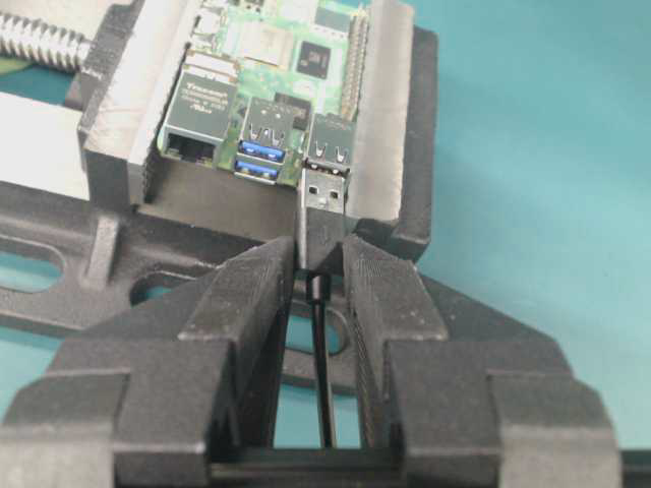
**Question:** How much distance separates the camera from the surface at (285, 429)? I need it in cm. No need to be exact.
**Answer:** 21 cm

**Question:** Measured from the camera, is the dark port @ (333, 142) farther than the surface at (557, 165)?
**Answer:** No

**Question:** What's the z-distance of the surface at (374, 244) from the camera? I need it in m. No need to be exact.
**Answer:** 0.21 m

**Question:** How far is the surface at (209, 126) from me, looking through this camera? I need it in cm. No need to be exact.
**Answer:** 18 cm

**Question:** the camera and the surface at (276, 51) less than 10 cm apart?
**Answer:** No

